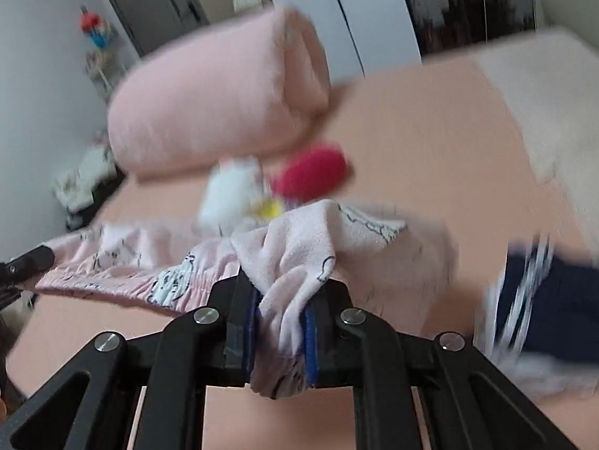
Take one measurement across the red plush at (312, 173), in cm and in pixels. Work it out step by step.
Real span: about 18.6 cm
Endpoints: (274, 193), (344, 157)
Apparent span = sqrt((344 - 274)^2 + (193 - 157)^2) = 79 px
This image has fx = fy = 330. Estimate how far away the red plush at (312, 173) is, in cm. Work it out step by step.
Depth = focal length * real span / apparent span = 330 * 18.6 / 79 = 77.7 cm
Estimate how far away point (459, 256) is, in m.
0.486
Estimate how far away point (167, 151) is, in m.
1.031
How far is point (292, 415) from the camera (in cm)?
38.0
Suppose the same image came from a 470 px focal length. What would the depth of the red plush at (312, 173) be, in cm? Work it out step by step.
Depth = focal length * real span / apparent span = 470 * 18.6 / 79 = 110.7 cm
